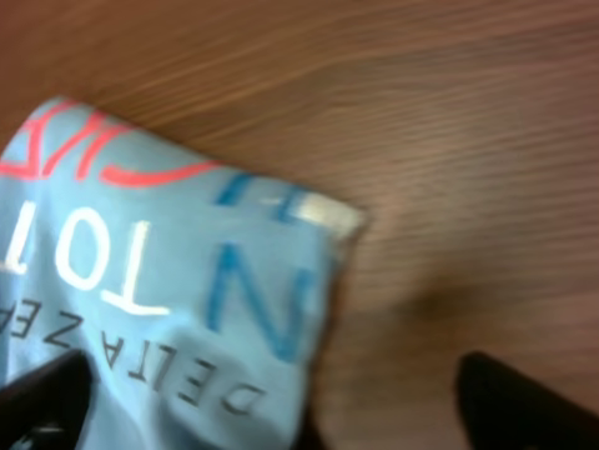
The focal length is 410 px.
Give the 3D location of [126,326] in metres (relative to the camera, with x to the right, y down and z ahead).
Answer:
(-0.067, 0.039, 0.152)

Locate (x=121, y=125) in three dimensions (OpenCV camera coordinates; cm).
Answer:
(-8.2, -4.6, 18.0)

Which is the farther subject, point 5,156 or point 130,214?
point 5,156

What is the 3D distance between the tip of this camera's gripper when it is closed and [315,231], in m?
0.071

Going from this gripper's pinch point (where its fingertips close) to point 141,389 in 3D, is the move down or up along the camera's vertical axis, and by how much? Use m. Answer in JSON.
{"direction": "down", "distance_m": 0.027}

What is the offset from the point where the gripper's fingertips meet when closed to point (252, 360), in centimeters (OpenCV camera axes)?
(-1.2, 1.6, 5.6)

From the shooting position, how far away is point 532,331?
151 mm

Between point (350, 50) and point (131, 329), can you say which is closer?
point (131, 329)

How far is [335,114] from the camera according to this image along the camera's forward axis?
7.05 inches

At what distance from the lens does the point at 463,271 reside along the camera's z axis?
0.159m

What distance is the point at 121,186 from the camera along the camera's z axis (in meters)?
0.161

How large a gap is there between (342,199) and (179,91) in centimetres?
10.2

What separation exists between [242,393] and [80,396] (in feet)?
0.241

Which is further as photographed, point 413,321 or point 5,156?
point 5,156

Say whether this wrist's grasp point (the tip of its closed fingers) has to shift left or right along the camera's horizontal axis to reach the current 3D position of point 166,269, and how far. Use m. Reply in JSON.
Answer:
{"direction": "left", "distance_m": 0.045}

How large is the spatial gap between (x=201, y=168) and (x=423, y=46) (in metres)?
0.105

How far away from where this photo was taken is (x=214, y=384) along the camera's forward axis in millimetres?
148

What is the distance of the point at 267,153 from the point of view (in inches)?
7.33

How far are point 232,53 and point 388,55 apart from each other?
7.5cm

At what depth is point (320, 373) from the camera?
0.170 m

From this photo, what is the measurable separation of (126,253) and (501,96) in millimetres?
158

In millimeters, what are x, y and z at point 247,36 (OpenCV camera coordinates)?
(-25, -91, 195)

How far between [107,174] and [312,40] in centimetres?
10.9

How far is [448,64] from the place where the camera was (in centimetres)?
16.8

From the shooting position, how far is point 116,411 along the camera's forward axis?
0.151 metres
